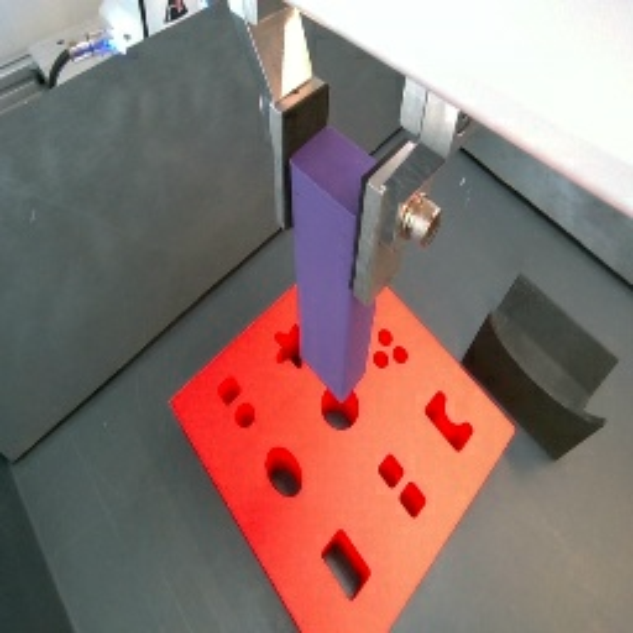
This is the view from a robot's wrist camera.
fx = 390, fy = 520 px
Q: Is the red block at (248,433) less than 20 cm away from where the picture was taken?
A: No.
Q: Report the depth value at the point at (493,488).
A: 38.2 cm.
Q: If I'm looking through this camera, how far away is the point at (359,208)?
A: 12.6 cm.
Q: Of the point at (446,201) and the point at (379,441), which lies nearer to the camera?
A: The point at (379,441).
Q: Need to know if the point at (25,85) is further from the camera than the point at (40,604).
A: Yes.
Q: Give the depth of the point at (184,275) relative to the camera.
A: 44.3 cm.
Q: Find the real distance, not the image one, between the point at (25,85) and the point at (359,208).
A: 74.7 cm.
